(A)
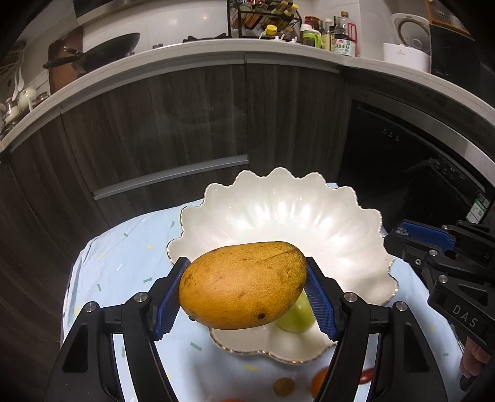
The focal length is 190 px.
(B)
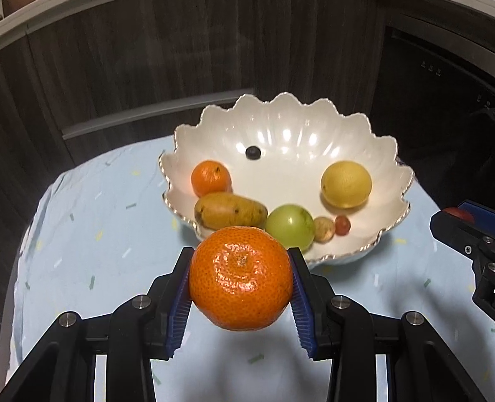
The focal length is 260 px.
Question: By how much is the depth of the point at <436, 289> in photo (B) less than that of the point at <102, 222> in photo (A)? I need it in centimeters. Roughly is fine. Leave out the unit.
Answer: 38

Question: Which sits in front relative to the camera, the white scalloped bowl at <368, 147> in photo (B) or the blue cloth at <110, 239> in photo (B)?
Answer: blue cloth

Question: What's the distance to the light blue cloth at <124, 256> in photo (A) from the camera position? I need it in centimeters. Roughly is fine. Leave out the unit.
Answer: 26

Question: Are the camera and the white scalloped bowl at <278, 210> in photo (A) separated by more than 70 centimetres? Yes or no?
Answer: No

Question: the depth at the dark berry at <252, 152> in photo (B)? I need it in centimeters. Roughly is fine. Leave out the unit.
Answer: 35

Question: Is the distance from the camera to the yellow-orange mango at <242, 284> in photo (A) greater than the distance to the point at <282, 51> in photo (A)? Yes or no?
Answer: No

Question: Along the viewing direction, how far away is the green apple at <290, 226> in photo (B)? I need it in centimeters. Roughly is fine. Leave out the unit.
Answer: 23

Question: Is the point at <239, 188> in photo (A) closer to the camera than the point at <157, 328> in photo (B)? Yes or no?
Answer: No

